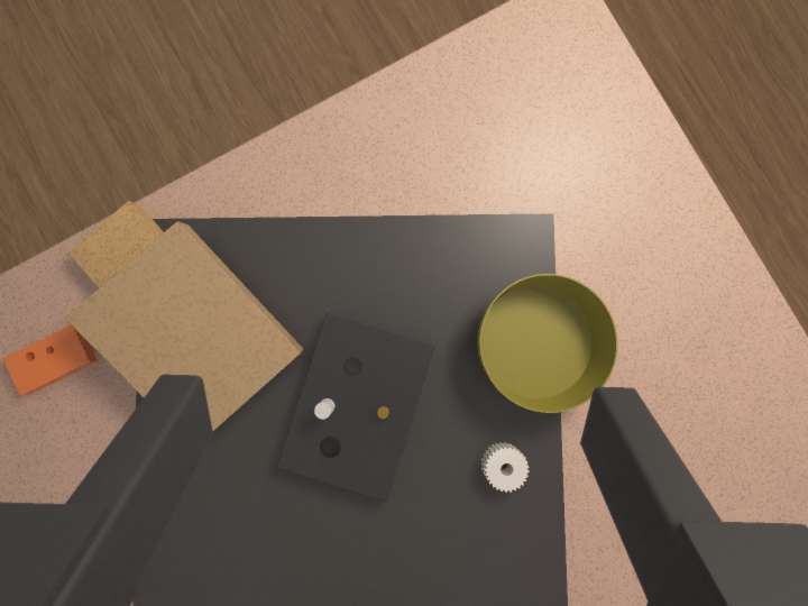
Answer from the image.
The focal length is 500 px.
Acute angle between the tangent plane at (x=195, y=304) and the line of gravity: 81 degrees
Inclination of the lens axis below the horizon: 86 degrees
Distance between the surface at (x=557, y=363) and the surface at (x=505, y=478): 10cm
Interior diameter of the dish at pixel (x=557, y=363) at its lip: 11cm
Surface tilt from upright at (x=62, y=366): 89 degrees
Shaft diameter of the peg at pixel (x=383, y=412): 1cm
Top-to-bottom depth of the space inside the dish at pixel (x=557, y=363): 4cm
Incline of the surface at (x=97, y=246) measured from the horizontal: 0 degrees
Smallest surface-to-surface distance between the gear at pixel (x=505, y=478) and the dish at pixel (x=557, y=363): 4cm
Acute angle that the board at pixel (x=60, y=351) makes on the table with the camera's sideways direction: 27 degrees
